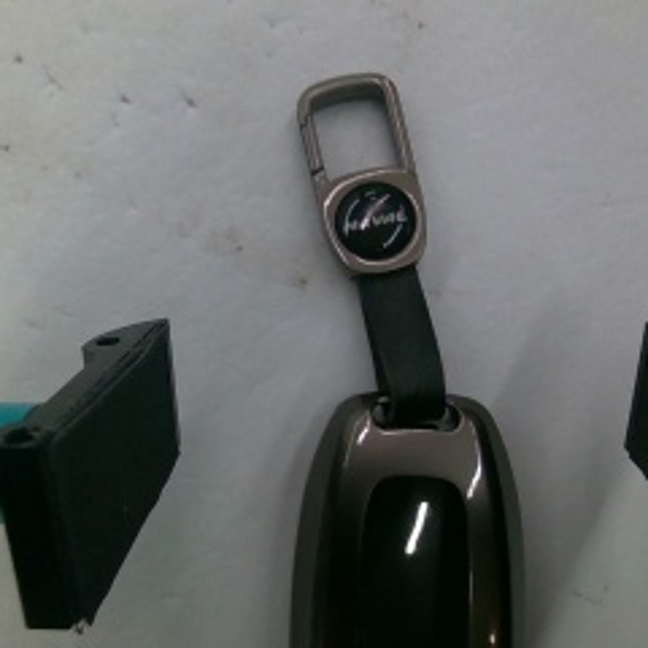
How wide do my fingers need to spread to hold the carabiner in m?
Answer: 0.021m.
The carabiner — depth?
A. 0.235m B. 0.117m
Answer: B
